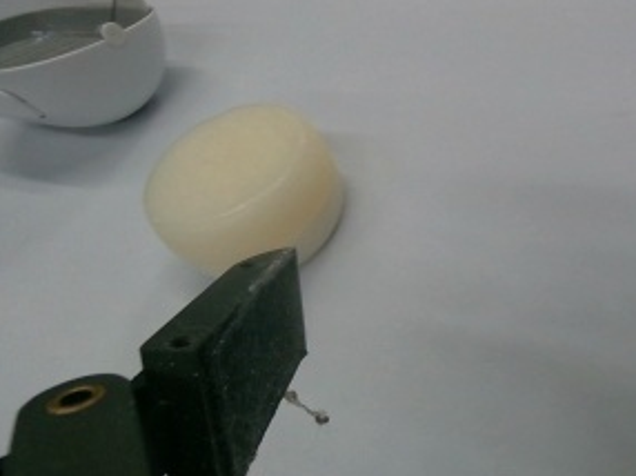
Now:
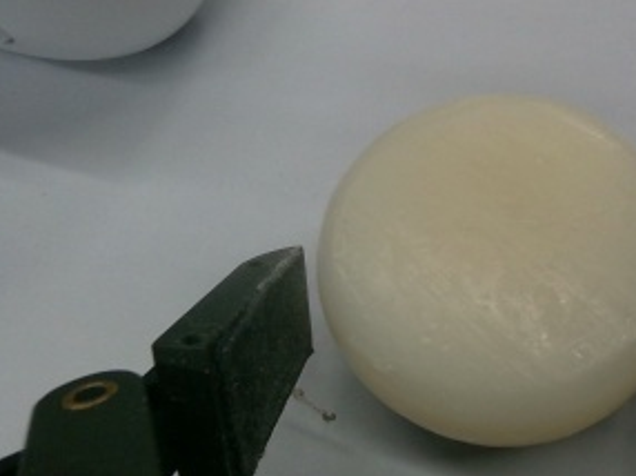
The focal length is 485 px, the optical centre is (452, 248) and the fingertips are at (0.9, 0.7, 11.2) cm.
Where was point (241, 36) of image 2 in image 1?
[177, 106]
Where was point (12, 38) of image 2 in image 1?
[44, 114]
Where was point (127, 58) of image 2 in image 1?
[112, 126]
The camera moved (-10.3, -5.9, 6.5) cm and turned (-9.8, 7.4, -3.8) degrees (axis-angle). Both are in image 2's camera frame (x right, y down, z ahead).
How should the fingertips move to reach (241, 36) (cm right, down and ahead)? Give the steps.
Same point in image 1: (177, 106)
Lens distortion: small
With the camera's turn undone = (177, 106) rotated by (9.8, -7.4, 3.8) degrees = (76, -32)
Disparity in x = 76 − 241 = -165 px
Pixels from centre = 76 − 452 = -376 px
Depth = (focal length × move right − pixels from centre × move ahead) / disparity = (485 × (-10.3) − (-376) × 6.5) / (-165) = (-4995.5 − (-2444)) / (-165) = -2551.5 / (-165) = 15.5 cm
Right of the camera = (x − centre x) × depth / focal length = (241 − 452) × 15.5 / 485 = -6.7 cm
Down from the camera = (y − centre y) × depth / focal length = (36 − 248) × 15.5 / 485 = -6.8 cm
Offset = (right, down, depth) − fingertips = (-6.7, -6.8, 15.5) − (0.9, 0.7, 11.2) = (-7.6, -7.5, 4.3) cm
Between the fingers? no
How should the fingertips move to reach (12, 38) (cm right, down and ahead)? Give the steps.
Same point in image 1: (44, 114)
Lens distortion: small
With the camera's turn undone = (44, 114) rotated by (9.8, -7.4, 3.8) degrees = (-101, -43)
Disparity in x = -101 − 12 = -113 px
Pixels from centre = -101 − 452 = -553 px
Depth = (focal length × move right − pixels from centre × move ahead) / disparity = (485 × (-10.3) − (-553) × 6.5) / (-113) = (-4995.5 − (-3594.5)) / (-113) = -1401 / (-113) = 12.4 cm
Right of the camera = (x − centre x) × depth / focal length = (12 − 452) × 12.4 / 485 = -11.2 cm
Down from the camera = (y − centre y) × depth / focal length = (38 − 248) × 12.4 / 485 = -5.4 cm
Offset = (right, down, depth) − fingertips = (-11.2, -5.4, 12.4) − (0.9, 0.7, 11.2) = (-12.1, -6.1, 1.2) cm
Between the fingers? no
